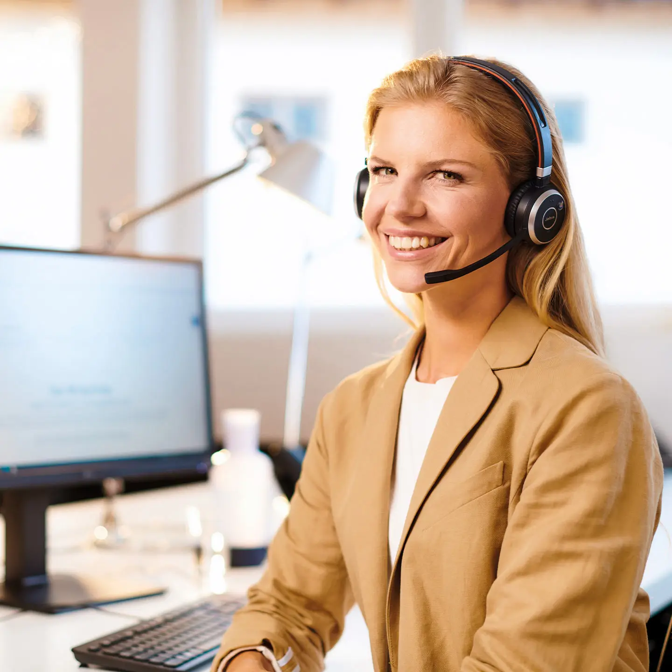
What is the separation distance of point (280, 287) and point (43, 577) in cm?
130

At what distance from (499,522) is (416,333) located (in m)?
0.31

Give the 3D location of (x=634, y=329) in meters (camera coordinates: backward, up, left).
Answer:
(-2.26, 0.02, -0.84)

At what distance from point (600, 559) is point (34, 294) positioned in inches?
36.5

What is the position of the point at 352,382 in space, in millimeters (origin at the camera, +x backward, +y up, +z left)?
(-1104, -64, -23)

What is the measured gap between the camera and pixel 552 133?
3.06 feet

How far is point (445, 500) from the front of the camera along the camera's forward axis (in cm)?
87

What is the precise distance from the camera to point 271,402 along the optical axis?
226cm

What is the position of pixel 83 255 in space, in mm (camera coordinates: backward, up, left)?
(-1325, 134, 418)

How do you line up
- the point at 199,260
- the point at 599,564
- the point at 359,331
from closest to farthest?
the point at 599,564
the point at 199,260
the point at 359,331

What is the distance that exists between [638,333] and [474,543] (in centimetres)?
160

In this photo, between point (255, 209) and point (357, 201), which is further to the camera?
point (255, 209)

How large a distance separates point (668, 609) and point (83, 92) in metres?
1.99

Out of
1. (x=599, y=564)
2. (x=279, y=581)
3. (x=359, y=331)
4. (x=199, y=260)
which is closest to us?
(x=599, y=564)

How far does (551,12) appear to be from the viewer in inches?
95.3

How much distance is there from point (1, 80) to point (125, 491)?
1448 millimetres

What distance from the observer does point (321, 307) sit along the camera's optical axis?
2.28 m

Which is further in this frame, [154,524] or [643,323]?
[643,323]

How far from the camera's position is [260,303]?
240 cm

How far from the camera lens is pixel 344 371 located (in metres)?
2.25

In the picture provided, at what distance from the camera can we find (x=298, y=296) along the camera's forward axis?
2125 mm

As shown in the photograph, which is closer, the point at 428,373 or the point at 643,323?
the point at 428,373

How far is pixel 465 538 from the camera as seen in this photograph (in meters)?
0.85
